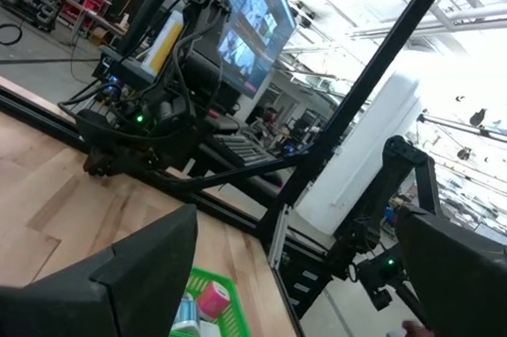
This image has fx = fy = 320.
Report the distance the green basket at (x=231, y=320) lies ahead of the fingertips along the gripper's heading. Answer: 19.2 cm
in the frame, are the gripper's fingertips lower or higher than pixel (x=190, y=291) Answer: Higher
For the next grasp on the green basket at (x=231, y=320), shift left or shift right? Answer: Left
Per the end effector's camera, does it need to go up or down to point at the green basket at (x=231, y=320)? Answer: Down
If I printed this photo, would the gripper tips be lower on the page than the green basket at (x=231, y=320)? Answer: No
